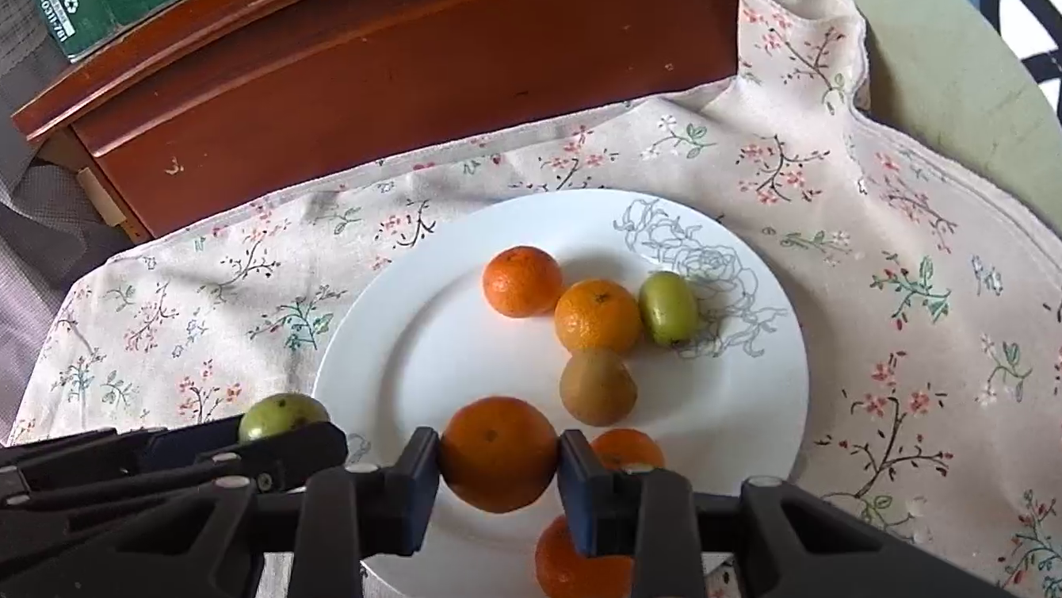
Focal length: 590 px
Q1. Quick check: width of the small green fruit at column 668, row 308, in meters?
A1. about 0.023m

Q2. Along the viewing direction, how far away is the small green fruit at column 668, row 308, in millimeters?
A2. about 221mm

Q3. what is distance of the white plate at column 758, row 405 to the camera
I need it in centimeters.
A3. about 19.7cm

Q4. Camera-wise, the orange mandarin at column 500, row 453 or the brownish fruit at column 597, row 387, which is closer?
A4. the orange mandarin

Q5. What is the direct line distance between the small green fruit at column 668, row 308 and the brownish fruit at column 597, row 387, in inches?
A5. about 1.8in

